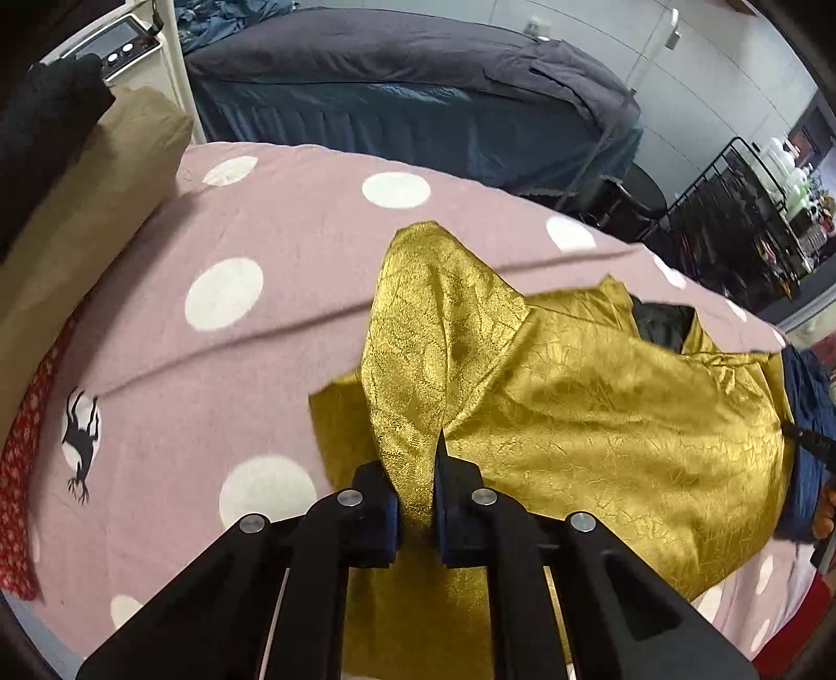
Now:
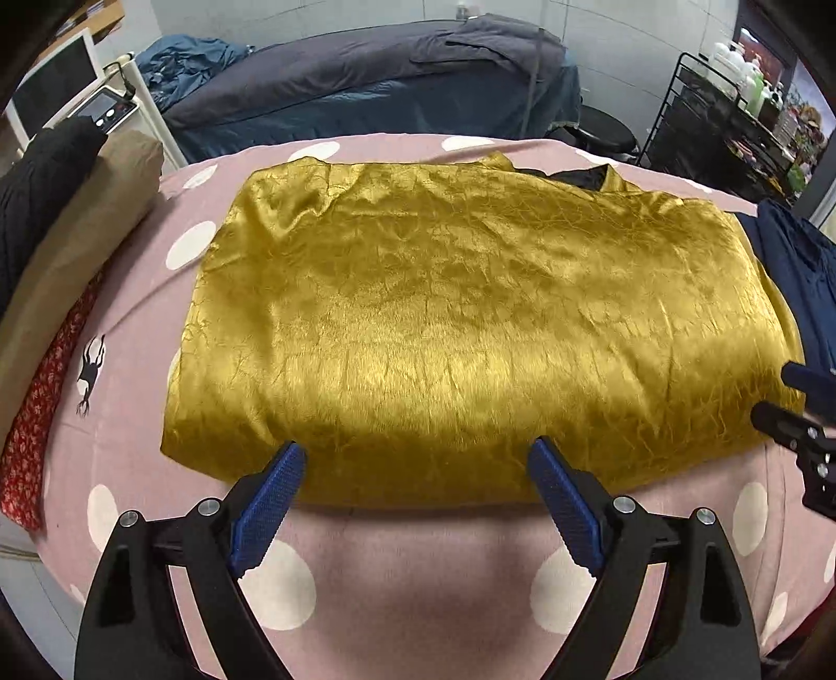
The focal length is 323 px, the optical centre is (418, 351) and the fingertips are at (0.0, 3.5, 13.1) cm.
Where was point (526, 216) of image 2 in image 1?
[659, 410]
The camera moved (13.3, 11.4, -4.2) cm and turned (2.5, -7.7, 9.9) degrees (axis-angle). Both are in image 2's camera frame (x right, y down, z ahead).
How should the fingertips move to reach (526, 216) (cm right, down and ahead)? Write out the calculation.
In image 1: (659, 410)
Lens distortion: too large to triangulate
Depth ~ 18.7 cm
Right of the camera ~ 7.0 cm
Down from the camera ~ -8.7 cm
From the fingertips = (right, down, depth) - fingertips = (7.0, -8.7, 18.7) - (0.0, 3.5, 13.1) = (7.0, -12.2, 5.6) cm
Between the fingers? no
